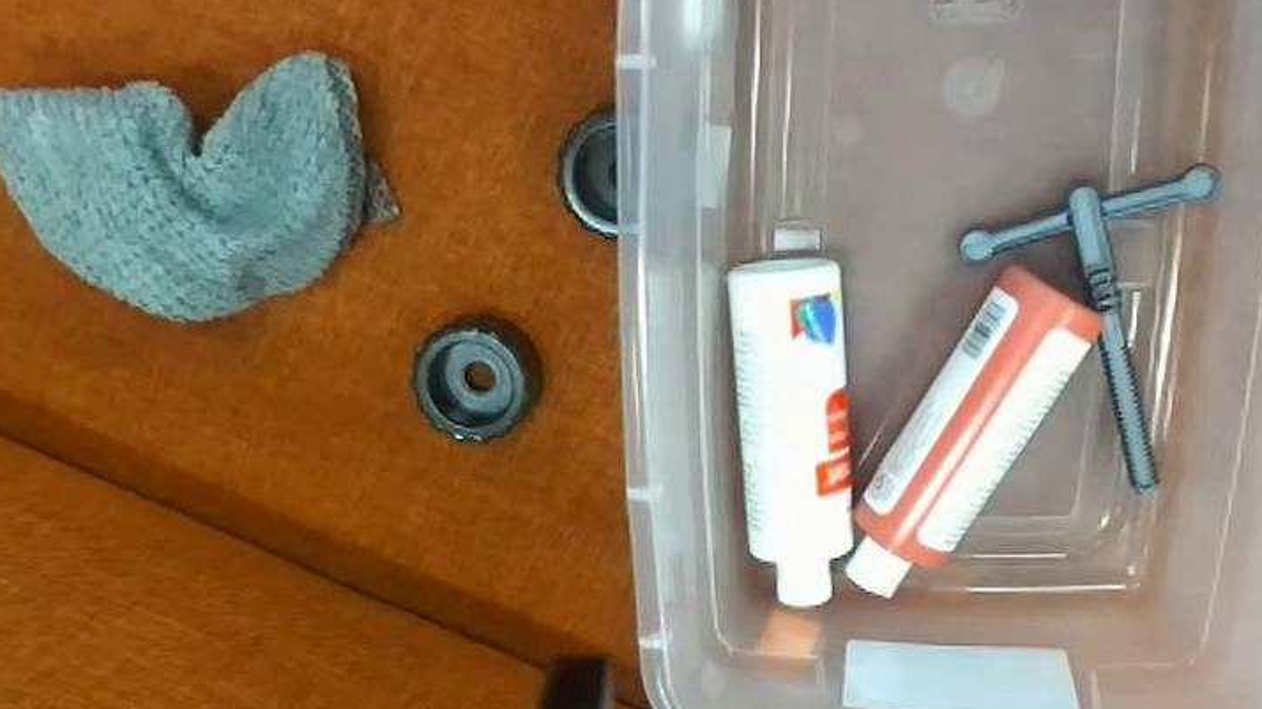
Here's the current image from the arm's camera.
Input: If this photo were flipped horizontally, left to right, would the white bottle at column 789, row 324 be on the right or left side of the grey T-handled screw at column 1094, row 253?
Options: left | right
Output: right
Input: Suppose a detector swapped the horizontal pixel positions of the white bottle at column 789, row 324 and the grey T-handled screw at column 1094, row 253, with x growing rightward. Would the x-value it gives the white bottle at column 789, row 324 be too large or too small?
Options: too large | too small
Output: too large
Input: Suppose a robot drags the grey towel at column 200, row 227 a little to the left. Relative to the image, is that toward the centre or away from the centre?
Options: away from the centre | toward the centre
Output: away from the centre
